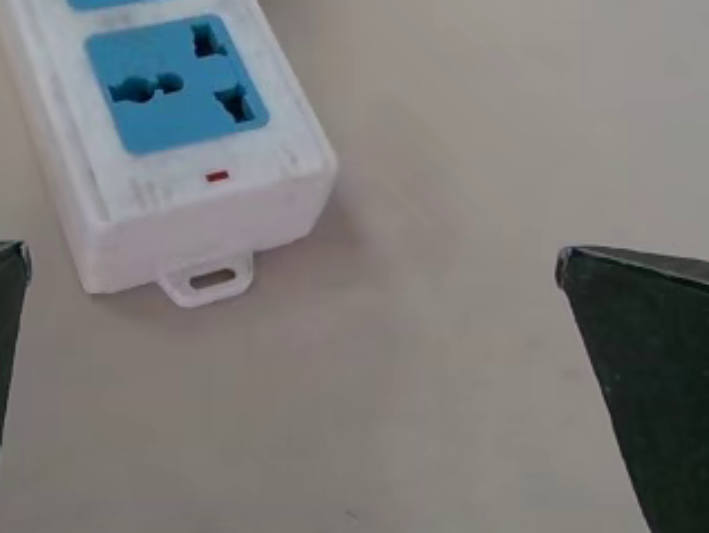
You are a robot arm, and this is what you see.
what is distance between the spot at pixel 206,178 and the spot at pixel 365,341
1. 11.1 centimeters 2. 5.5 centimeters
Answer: 2
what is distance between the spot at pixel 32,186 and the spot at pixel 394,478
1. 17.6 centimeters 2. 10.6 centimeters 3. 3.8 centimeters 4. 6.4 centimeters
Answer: 2
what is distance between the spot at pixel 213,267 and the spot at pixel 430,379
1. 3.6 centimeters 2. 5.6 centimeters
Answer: 2
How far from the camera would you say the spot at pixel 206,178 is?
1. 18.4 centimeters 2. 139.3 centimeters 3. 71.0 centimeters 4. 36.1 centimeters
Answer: 1
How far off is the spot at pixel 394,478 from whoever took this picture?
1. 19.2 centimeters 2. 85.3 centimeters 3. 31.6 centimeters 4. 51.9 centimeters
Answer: 1
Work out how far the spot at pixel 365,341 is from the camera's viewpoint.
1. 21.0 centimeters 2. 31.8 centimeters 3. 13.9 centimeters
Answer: 1
